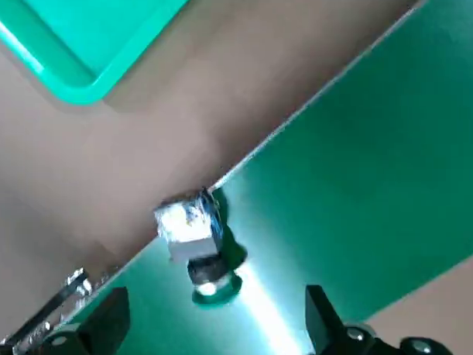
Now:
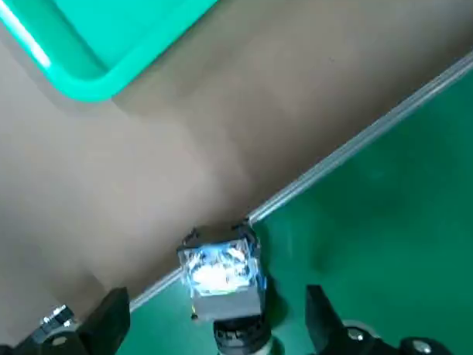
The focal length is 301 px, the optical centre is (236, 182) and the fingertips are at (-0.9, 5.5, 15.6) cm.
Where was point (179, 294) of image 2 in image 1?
[162, 247]
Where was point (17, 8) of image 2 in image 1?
[13, 26]
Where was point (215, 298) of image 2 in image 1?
[184, 244]
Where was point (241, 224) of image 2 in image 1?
[199, 190]
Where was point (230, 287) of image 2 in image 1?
[194, 235]
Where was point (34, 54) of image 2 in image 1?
[34, 69]
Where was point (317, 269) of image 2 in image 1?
[266, 220]
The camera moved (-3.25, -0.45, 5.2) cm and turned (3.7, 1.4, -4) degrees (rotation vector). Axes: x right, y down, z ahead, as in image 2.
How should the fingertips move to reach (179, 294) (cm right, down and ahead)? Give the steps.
In image 1: (162, 247)
Lens distortion: small
Corrected for the turn = (162, 247) rotated by (-3.7, -1.4, 4) degrees = (148, 262)
Parallax in y = 262 − 294 = -32 px
Pixels from centre = 262 − 182 = 80 px
Depth = (focal length × move down − pixels from centre × move ahead) ÷ parallax = (301 × (-0.45) − 80 × 5.2) ÷ (-32) = (-135.45 − 416) ÷ (-32) = -551.45 ÷ (-32) = 17.2 cm
Right of the camera = (x − centre x) × depth ÷ focal length = (179 − 236) × 17.2 ÷ 301 = -3.3 cm
Down from the camera = (y − centre y) × depth ÷ focal length = (294 − 182) × 17.2 ÷ 301 = 6.4 cm
Offset = (right, down, depth) − fingertips = (-3.3, 6.4, 17.2) − (-0.9, 5.5, 15.6) = (-2.4, 0.9, 1.6) cm
Would the fingertips close on that exact spot? no
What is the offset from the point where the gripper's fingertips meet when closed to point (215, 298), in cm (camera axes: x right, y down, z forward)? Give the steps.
In image 1: (184, 244)
Lens distortion: small
Corrected for the turn = (184, 244) rotated by (-3.7, -1.4, 4) degrees = (171, 261)
Parallax in x = 171 − 215 = -44 px
Pixels from centre = 171 − 236 = -65 px
Depth = (focal length × move right − pixels from centre × move ahead) ÷ parallax = (301 × (-3.25) − (-65) × 5.2) ÷ (-44) = (-978.25 − (-338)) ÷ (-44) = -640.25 ÷ (-44) = 14.6 cm
Right of the camera = (x − centre x) × depth ÷ focal length = (215 − 236) × 14.6 ÷ 301 = -1.0 cm
Down from the camera = (y − centre y) × depth ÷ focal length = (298 − 182) × 14.6 ÷ 301 = 5.6 cm
Offset = (right, down, depth) − fingertips = (-1.0, 5.6, 14.6) − (-0.9, 5.5, 15.6) = (-0.1, 0.1, -1.0) cm
Would the fingertips close on that exact spot? yes
